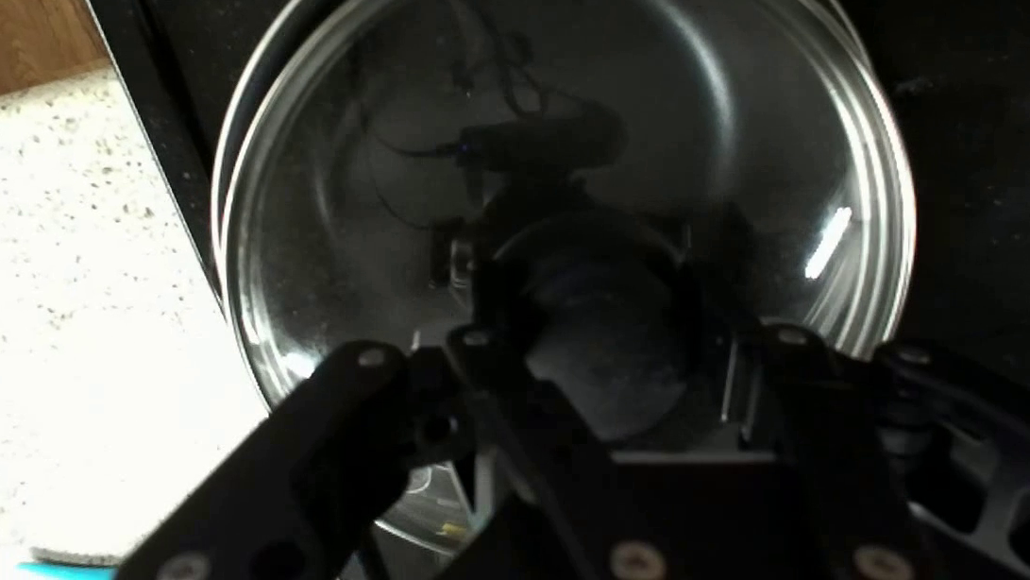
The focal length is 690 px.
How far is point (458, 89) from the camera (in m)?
0.25
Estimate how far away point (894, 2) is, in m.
0.27
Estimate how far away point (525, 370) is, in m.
0.12
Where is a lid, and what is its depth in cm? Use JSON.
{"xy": [594, 47], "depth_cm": 24.6}
